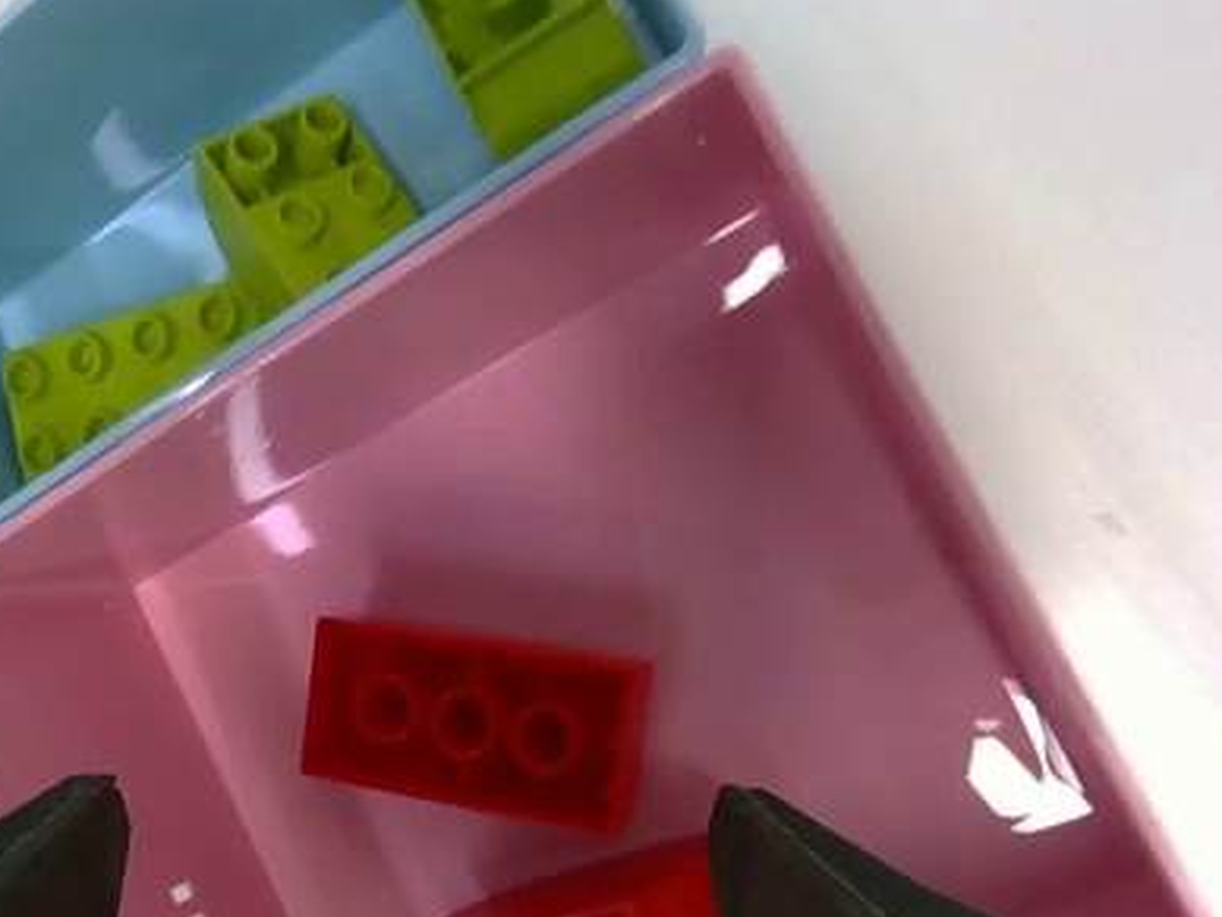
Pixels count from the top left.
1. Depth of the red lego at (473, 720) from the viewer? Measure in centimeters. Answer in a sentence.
The camera sees the red lego at (473, 720) at a depth of 23.7 cm.
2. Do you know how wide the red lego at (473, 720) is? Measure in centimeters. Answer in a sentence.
The red lego at (473, 720) has a width of 3.2 cm.
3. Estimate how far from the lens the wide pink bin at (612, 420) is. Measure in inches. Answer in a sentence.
From the lens, the wide pink bin at (612, 420) is about 9.6 in away.
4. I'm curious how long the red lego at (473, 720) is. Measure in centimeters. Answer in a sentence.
Taking its longest dimension, the red lego at (473, 720) measures about 6.5 cm.
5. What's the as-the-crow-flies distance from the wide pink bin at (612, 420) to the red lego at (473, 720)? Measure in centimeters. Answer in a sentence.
The red lego at (473, 720) lies at a distance from the wide pink bin at (612, 420) of about 6.5 cm.
